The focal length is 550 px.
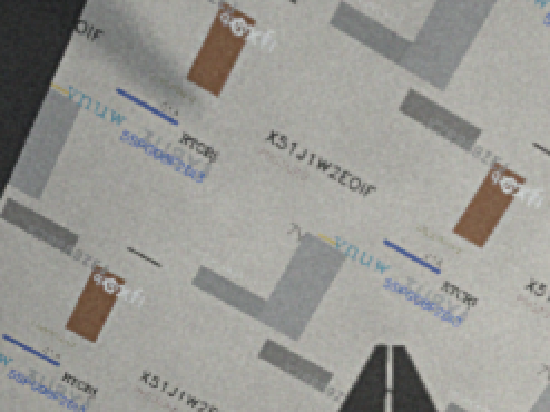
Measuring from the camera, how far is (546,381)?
14.1cm

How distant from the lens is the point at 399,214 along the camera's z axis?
0.142 metres

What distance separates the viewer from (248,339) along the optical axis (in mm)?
161

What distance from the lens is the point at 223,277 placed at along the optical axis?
0.521ft

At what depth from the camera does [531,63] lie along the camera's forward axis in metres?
0.125

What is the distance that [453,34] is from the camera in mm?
129
